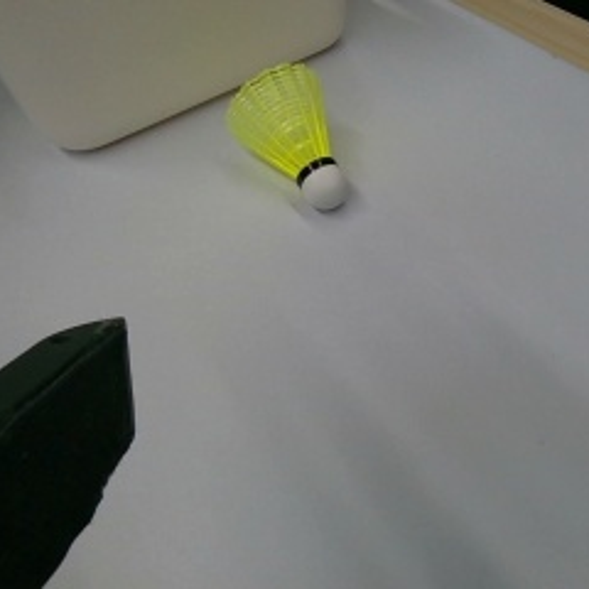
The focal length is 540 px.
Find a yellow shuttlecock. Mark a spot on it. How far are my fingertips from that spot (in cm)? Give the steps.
Where the fingertips would meet: at (380, 325), depth ≈ 11.2 cm
Yellow shuttlecock: at (276, 114), depth ≈ 30.4 cm
Ahead = object depth - fingertip depth = 30.4 - 11.2 = 19.2 cm
Right of the fingertips ≈ -4.4 cm
Down from the fingertips ≈ -10.9 cm
Straight-line distance = √(ahead² + right² + down²) = √(19.2² + (-4.4)² + (-10.9)²) = 22.5 cm
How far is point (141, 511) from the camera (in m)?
0.221
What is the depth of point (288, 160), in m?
0.310
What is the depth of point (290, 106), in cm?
30.4
